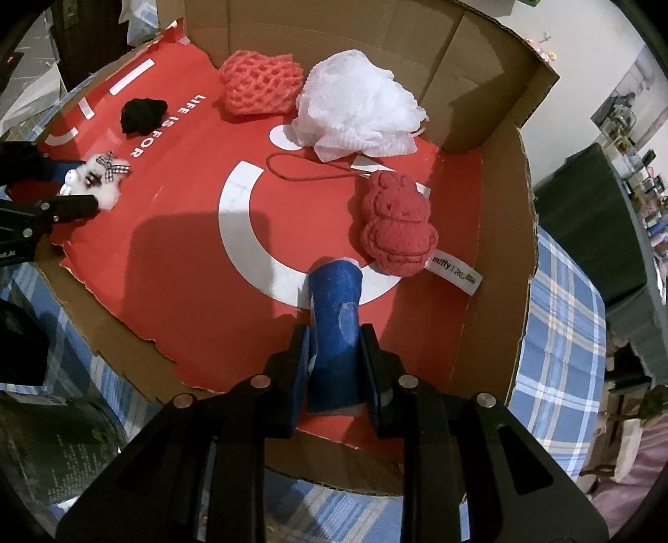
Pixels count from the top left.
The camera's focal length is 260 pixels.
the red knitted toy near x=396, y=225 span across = 42 millimeters
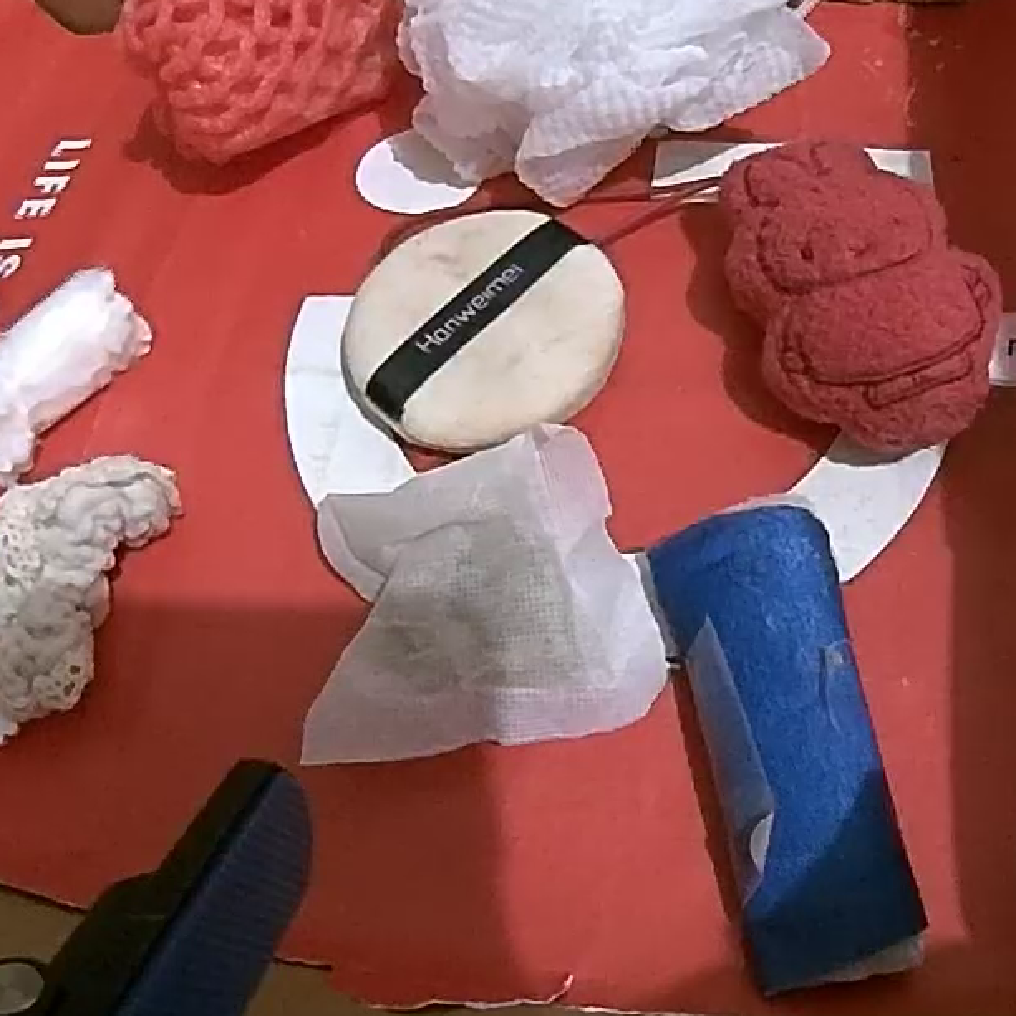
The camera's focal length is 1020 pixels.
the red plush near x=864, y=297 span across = 43 millimeters
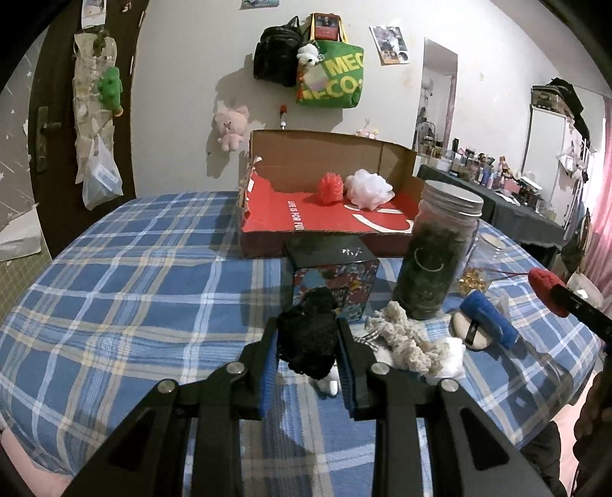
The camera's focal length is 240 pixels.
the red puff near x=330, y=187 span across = 48 millimeters
